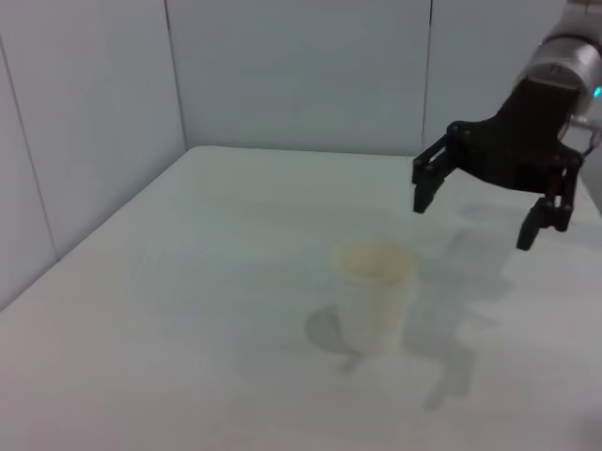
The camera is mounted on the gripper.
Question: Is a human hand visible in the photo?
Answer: No, there is no human hand visible in the photo.

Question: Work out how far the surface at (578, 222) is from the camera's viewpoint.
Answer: 678 millimeters

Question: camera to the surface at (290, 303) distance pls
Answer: 540 millimeters

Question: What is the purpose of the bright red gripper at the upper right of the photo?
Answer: The gripper at the upper right is black rather than bright red, and its purpose cannot be determined from the photo alone.

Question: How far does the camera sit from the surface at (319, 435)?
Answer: 400 millimeters

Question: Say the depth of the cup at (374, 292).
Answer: 432 millimeters

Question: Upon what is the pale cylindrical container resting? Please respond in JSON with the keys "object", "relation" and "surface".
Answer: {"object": "pale cylindrical container", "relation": "on", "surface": "white tabletop"}

